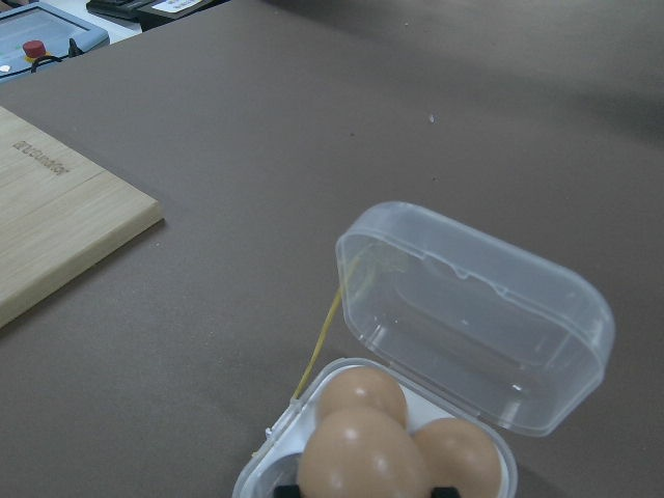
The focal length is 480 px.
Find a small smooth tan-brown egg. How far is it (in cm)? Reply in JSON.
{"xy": [360, 386], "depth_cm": 21.5}
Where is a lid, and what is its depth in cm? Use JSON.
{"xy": [499, 329], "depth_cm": 22.7}
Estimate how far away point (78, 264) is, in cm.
32.7
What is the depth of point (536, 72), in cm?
56.3
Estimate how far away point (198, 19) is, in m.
0.65
